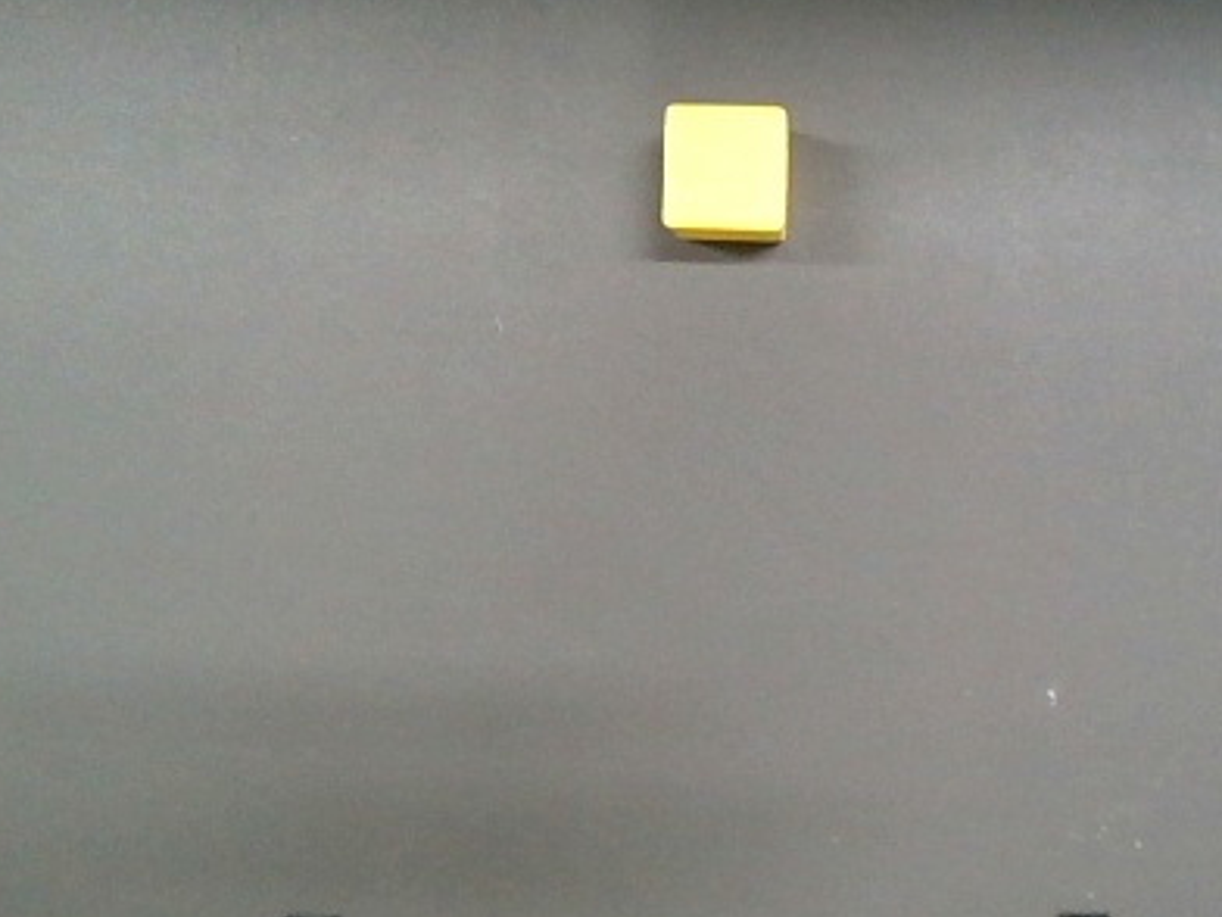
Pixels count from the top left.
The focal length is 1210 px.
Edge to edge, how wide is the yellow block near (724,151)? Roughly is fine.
about 0.05 m
